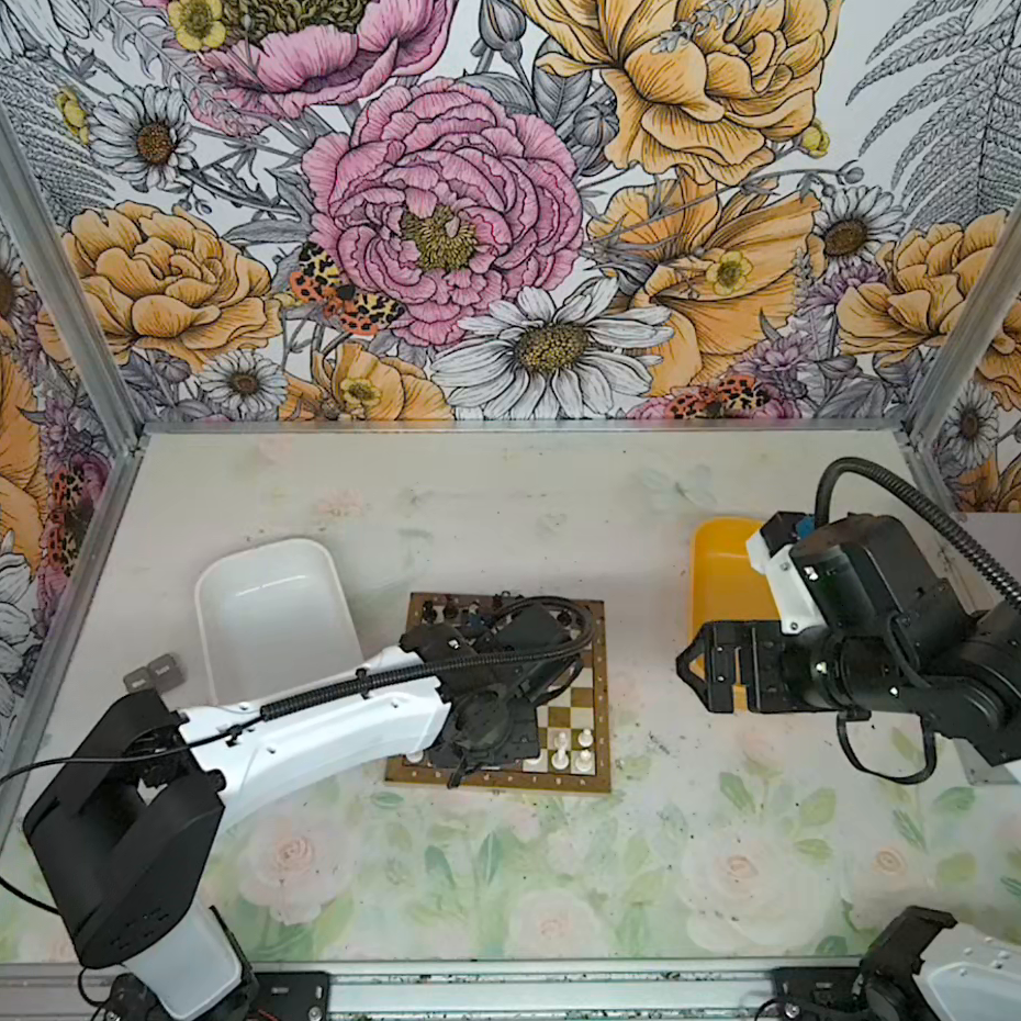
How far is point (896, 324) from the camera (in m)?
1.163
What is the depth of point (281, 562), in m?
1.015
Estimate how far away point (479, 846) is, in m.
0.851
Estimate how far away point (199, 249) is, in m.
1.065
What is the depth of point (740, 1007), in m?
0.778
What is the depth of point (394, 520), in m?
1.147
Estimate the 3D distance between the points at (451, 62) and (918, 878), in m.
0.973
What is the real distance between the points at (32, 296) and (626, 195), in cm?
74.7
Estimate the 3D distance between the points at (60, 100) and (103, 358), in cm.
35.7
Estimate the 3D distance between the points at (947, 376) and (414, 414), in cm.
78.1
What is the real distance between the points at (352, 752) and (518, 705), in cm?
26.0
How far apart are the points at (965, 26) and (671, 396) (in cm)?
56.6
